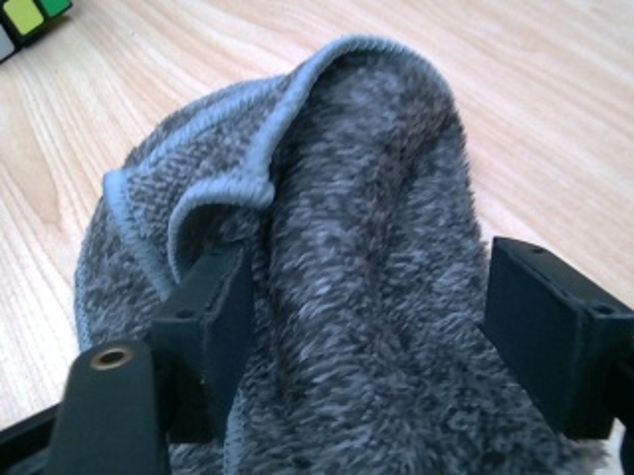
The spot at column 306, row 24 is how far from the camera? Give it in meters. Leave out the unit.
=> 0.232
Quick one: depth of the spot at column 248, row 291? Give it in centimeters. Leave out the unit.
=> 9.0
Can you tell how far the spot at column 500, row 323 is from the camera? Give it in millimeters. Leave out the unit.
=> 86
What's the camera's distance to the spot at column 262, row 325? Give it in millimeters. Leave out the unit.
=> 96
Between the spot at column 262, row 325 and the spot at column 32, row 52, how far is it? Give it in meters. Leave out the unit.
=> 0.210
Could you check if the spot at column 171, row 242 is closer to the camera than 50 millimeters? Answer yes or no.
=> No
